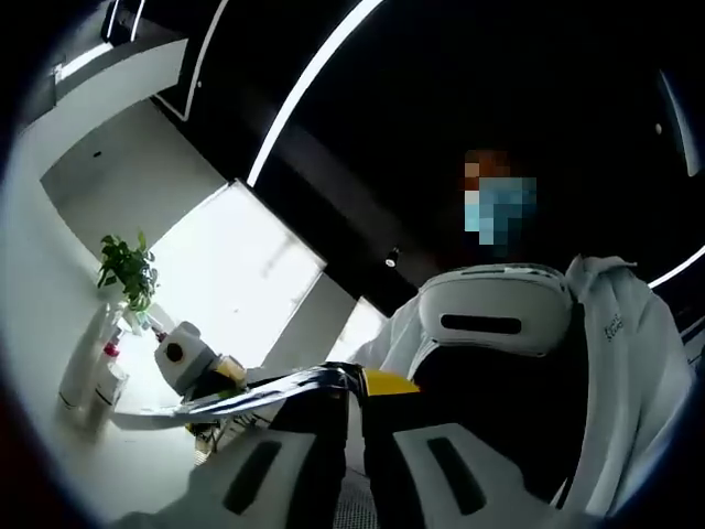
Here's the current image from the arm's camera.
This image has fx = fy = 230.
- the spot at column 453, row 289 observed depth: 188 mm
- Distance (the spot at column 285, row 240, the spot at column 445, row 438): 3080 mm
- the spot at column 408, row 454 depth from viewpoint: 45 mm
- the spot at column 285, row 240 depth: 2956 mm
